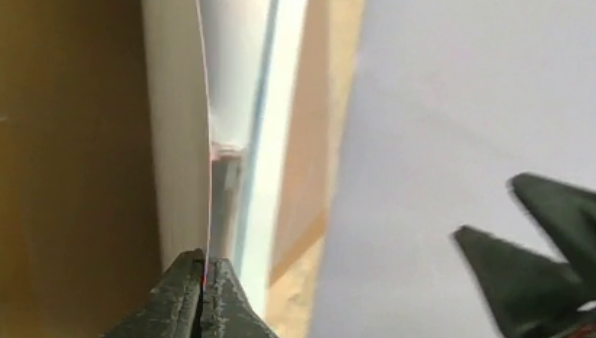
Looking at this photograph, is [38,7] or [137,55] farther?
[137,55]

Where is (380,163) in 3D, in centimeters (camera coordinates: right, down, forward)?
(9.2, -0.7, 72.6)

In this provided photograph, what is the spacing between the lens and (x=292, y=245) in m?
0.538

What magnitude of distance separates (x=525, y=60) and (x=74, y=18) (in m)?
0.565

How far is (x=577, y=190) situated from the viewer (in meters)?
0.338

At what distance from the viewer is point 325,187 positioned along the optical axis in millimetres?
611

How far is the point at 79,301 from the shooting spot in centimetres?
28.3

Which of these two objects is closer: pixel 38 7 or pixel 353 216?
pixel 38 7

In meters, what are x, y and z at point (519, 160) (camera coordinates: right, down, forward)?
(0.231, -0.009, 0.679)

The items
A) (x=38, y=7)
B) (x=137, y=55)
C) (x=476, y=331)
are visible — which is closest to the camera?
(x=38, y=7)

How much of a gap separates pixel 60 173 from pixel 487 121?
539 mm

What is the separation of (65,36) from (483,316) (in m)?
0.523

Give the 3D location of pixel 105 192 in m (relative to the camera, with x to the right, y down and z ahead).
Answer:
(-0.093, 0.011, 0.293)

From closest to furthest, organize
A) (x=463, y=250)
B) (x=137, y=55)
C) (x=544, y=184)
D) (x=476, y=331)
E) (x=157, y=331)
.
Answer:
(x=157, y=331) < (x=137, y=55) < (x=544, y=184) < (x=463, y=250) < (x=476, y=331)

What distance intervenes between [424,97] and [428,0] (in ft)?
0.411

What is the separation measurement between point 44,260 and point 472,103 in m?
0.555

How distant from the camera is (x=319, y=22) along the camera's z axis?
21.69 inches

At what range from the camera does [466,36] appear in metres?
0.735

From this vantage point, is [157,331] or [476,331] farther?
[476,331]

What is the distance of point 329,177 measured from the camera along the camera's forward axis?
2.038 ft

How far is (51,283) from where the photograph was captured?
0.871ft

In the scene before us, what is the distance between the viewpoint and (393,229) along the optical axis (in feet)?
2.297

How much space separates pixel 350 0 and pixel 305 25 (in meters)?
0.128
